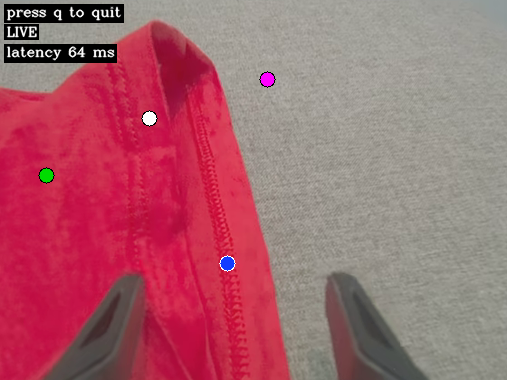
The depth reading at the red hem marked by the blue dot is 13.4 cm.
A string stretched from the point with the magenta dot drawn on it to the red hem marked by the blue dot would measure 11.1 cm.
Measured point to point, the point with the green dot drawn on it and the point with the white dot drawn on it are 3.8 cm apart.
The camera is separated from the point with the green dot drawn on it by 14.0 cm.
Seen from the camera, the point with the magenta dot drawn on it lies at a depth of 21.6 cm.
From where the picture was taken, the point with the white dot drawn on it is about 14.6 cm away.
